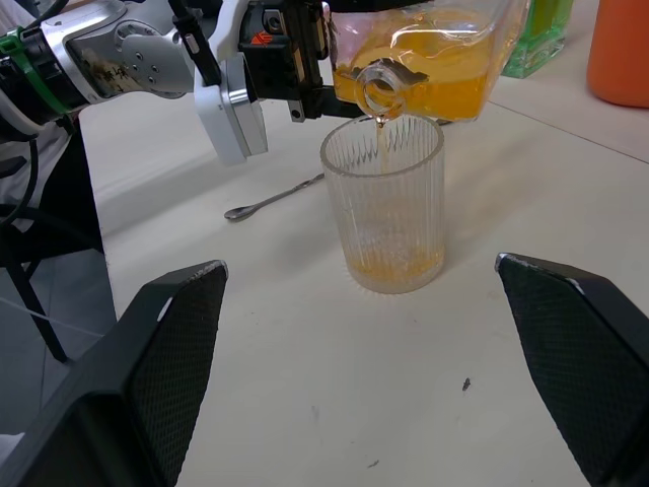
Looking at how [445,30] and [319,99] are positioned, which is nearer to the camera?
[445,30]

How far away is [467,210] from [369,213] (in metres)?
0.119

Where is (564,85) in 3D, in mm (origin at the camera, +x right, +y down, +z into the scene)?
(240, -155, 395)

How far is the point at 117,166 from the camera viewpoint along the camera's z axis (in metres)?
0.455

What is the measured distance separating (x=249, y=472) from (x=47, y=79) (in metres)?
0.280

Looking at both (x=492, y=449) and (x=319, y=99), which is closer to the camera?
(x=492, y=449)

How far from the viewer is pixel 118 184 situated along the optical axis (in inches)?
16.76

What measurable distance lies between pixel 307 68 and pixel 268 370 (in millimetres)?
176

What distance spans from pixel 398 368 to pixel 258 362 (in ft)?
0.268

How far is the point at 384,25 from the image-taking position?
0.195 m

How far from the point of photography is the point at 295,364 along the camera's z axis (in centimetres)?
23.0

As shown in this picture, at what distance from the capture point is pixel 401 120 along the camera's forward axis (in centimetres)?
23.0

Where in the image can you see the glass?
(395, 266)

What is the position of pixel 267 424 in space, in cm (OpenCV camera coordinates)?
(-3.0, 9.6, 20.7)

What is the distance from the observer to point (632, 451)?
2.47 inches

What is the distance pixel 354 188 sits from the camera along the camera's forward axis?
19.8 cm

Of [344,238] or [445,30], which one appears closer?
[445,30]

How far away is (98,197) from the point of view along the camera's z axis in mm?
414
